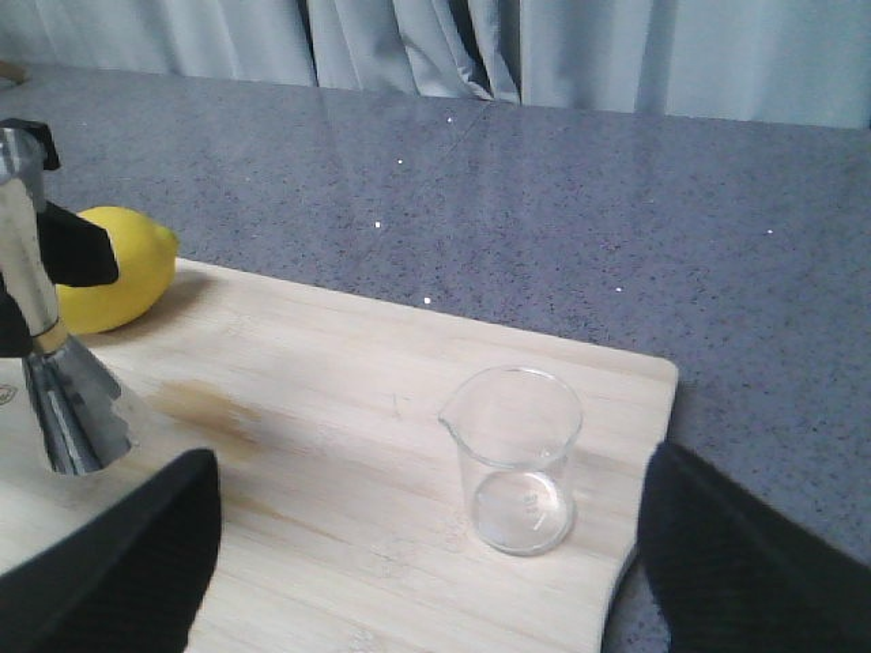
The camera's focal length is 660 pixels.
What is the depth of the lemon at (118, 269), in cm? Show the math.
Real size ≈ 7.3 cm
Edges: (100, 331), (136, 211)
Size in the image = √((136 - 100)² + (331 - 211)²) = 125 px
Distance = focal length · real size / size in the image = 660 · 7.3 / 125 = 38.5 cm
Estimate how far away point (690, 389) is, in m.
0.354
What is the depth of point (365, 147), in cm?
61.8
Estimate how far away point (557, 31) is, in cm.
60.1
